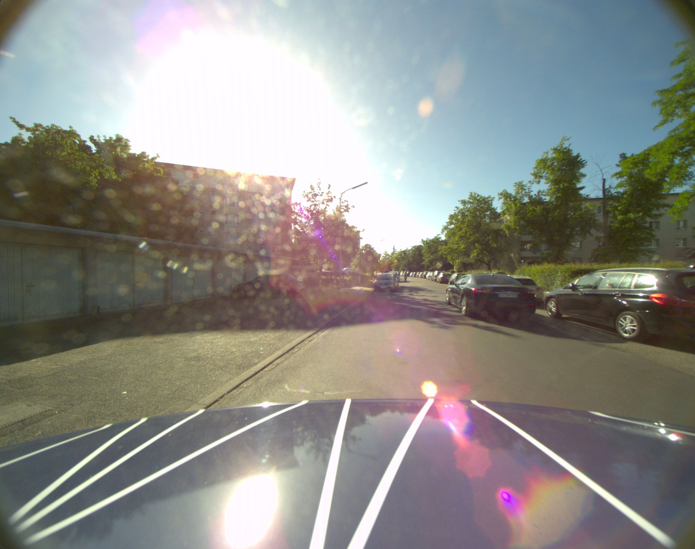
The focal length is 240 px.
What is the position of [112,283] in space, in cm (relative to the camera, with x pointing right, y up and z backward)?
(-869, -24, -897)

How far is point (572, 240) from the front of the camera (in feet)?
109

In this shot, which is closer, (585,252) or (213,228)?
(213,228)

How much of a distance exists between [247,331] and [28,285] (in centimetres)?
643

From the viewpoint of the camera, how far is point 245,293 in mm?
13956

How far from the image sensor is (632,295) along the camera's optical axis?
5380mm

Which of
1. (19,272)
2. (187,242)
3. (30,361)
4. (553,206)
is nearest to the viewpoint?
(30,361)

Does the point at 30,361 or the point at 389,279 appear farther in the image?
the point at 389,279

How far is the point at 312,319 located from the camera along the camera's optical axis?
8.81 m

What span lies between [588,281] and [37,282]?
1573cm

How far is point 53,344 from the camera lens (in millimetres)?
5810

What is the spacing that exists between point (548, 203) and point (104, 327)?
44483mm

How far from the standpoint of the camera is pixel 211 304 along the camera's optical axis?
12.1 meters

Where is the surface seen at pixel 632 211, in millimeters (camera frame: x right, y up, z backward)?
(29180, 6764, -25060)

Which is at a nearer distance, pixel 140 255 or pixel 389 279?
pixel 140 255

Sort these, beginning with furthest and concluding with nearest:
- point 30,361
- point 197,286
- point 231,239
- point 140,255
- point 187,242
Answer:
1. point 231,239
2. point 187,242
3. point 197,286
4. point 140,255
5. point 30,361

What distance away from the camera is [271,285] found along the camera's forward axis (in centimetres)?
1368

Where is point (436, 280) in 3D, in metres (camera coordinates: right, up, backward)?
(13.30, -0.56, -37.18)

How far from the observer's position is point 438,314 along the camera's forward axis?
9.36 m

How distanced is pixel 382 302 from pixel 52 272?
12618 millimetres

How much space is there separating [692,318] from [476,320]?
3.60 m

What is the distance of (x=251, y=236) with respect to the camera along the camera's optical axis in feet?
121

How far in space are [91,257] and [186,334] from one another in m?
5.19
